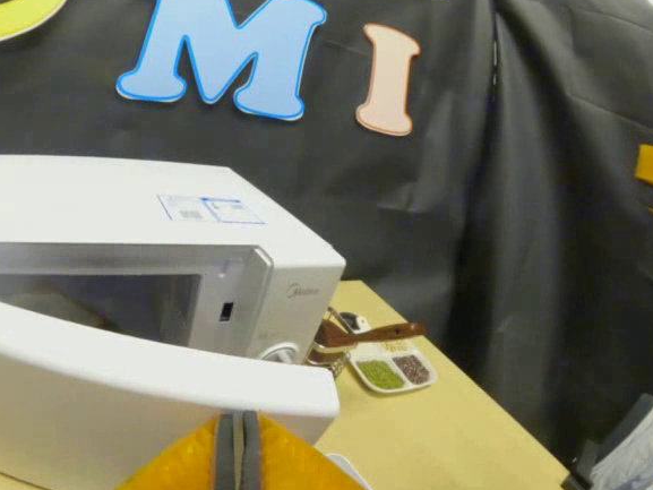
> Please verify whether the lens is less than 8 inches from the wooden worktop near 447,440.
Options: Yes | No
No
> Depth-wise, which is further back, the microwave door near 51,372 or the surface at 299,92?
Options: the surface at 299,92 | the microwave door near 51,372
the surface at 299,92
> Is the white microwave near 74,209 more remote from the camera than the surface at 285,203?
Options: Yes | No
No
